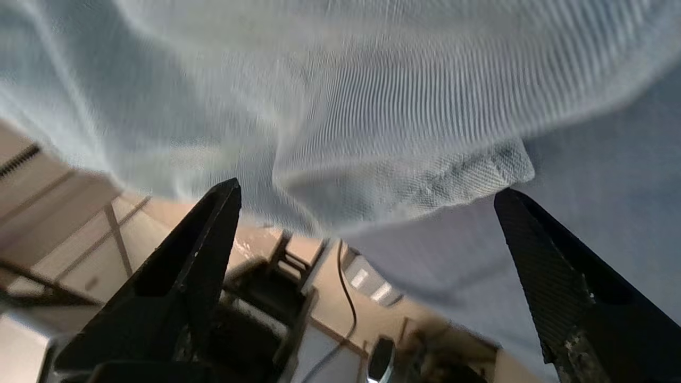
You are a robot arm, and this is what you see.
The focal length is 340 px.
1. What is the distance between the camera and pixel [134, 211]?
[A] 142 in
[B] 100 in
[C] 71 in
[C] 71 in
2. What's the camera depth reading for pixel [52, 298]?
[A] 4 in
[B] 26 in
[C] 8 in
[D] 14 in
[D] 14 in
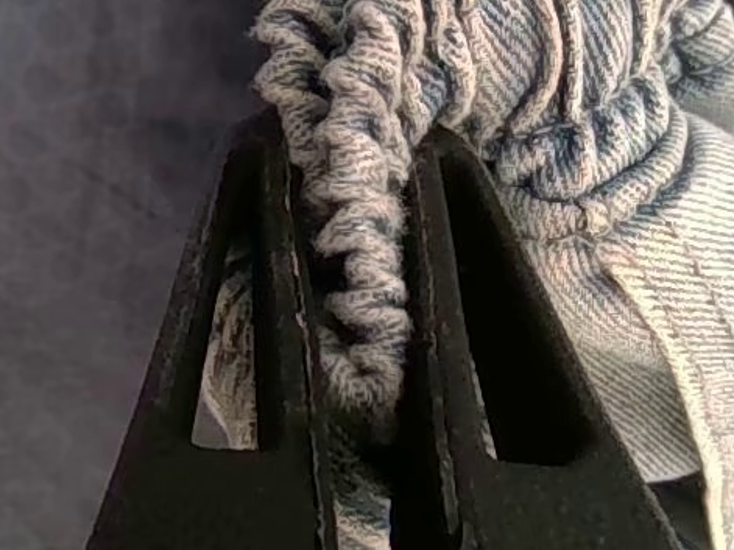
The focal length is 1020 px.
3. What is the distance between the camera and pixel [396, 176]?
[A] 4 in
[B] 19 in
[C] 2 in
[D] 9 in
[A] 4 in
4. What's the camera depth reading for pixel [588, 131]?
[A] 6 in
[B] 12 in
[A] 6 in
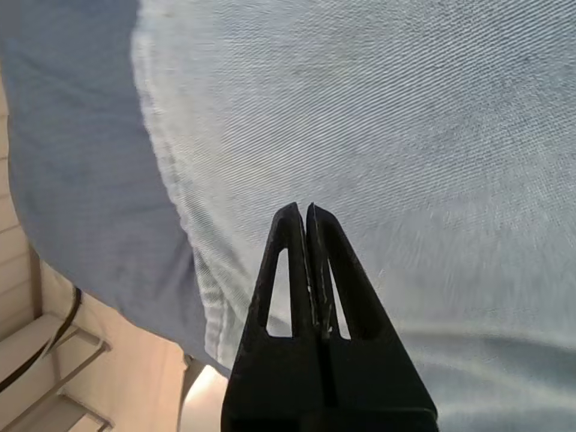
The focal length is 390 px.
5. What is the distance between the camera and pixel [221, 266]?
[A] 2 in
[B] 5 in
[C] 10 in
[C] 10 in
6. What's the camera depth reading for pixel [216, 264]?
[A] 10 in
[B] 5 in
[A] 10 in
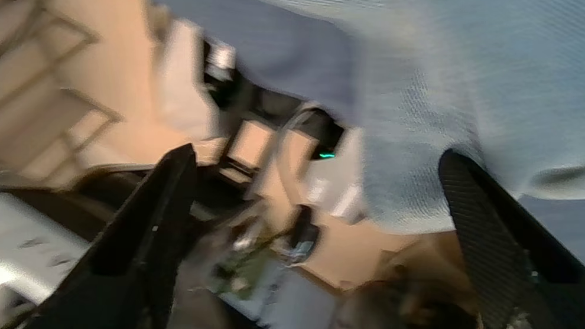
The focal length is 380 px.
7. What is the distance between the camera and pixel [88, 179]?
[A] 17 in
[B] 8 in
[A] 17 in
8. What's the camera depth reading for pixel [257, 102]?
[A] 7 in
[B] 65 in
[C] 15 in
[D] 31 in
[D] 31 in
